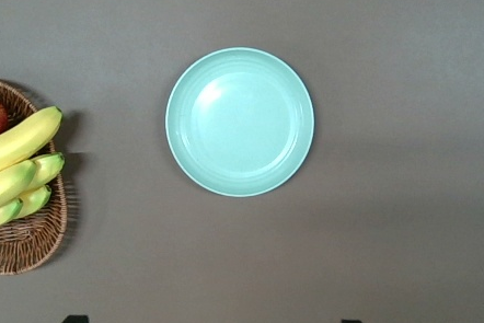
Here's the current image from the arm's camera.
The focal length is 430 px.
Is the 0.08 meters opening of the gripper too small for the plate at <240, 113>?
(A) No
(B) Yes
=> B
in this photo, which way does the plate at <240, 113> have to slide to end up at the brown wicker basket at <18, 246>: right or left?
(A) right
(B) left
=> B
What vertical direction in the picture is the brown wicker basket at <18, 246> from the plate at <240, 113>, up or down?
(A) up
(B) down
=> B
